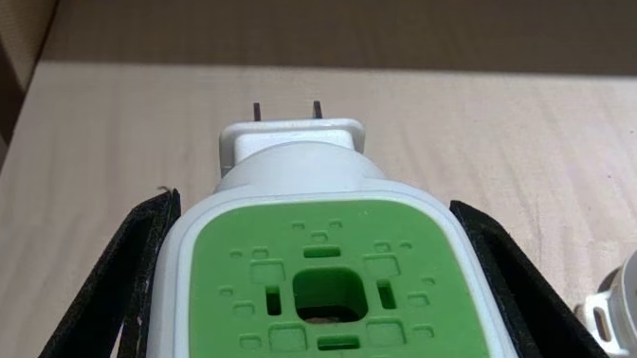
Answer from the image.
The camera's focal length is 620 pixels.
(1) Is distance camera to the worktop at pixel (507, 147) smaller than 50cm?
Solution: Yes.
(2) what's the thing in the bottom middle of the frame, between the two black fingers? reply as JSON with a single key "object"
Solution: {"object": "green and white plug-in device with two flat prongs"}
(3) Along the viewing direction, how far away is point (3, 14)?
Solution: Roughly 21.7cm.
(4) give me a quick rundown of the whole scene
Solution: A green and white plug-in device sits between two black gripper fingers, with its two metal prongs pointing away from the camera. Below it is a pale wood-grain surface, with a darker band across the top of the frame. Part of another white item is cut off at the right edge.
